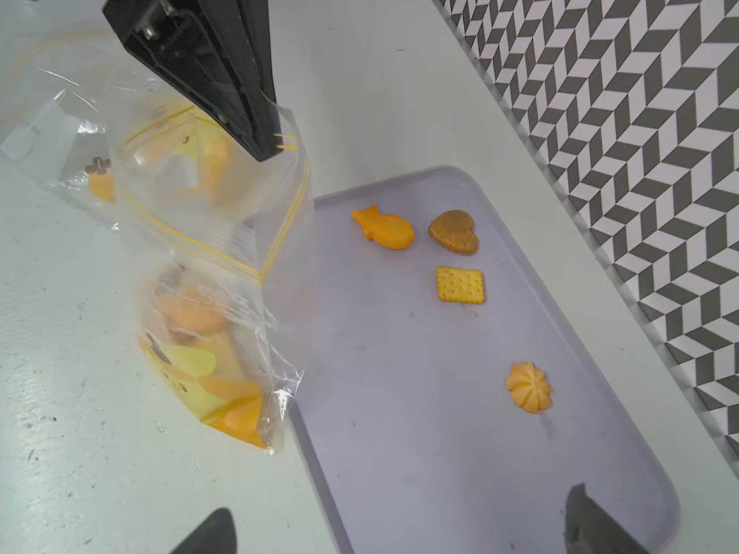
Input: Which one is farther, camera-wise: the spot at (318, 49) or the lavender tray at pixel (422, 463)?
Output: spot at (318, 49)
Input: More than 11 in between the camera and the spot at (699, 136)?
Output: Yes.
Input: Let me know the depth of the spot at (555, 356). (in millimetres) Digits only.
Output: 387
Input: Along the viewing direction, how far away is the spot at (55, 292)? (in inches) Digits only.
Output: 11.6
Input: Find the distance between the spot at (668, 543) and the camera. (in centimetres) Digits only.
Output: 32.4
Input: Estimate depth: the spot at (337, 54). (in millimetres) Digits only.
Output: 524
